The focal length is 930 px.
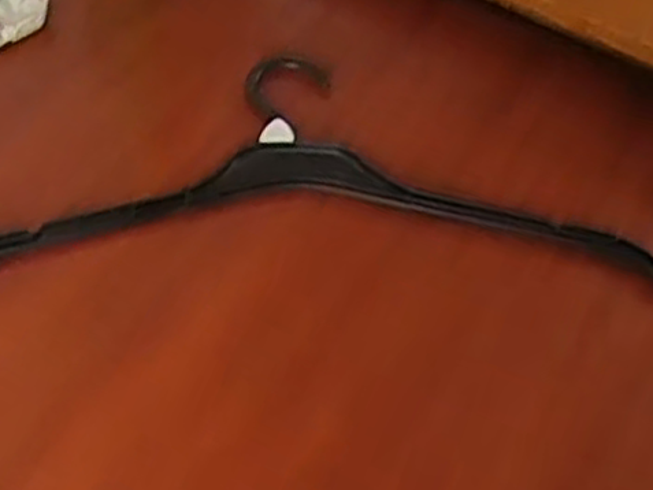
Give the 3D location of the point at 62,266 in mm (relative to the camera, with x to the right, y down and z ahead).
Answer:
(-144, 11, 504)

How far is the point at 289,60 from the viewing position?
23.84 inches

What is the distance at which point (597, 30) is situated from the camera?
1.999 ft

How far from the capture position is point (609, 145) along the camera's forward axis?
628 millimetres

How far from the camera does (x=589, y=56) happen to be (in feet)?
2.209

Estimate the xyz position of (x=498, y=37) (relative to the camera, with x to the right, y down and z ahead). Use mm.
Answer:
(126, -153, 683)

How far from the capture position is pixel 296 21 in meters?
0.687

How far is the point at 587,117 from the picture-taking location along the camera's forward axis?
0.640 meters

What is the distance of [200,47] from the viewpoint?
666 millimetres

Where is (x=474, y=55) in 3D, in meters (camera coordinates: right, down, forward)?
(0.106, -0.138, 0.671)

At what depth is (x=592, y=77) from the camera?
0.672m

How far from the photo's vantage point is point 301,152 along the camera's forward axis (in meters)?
0.558
